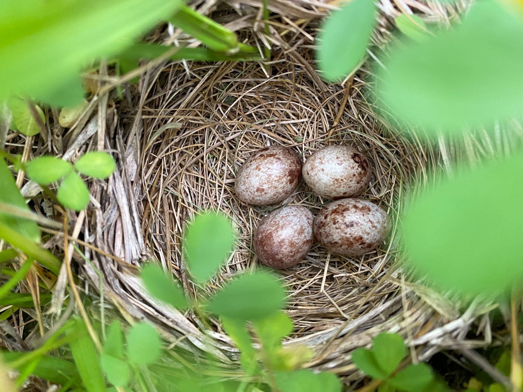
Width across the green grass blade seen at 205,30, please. Approx. 0.5 centimetres
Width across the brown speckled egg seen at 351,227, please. Approx. 1.8 centimetres
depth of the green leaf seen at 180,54 Approx. 10.6 centimetres
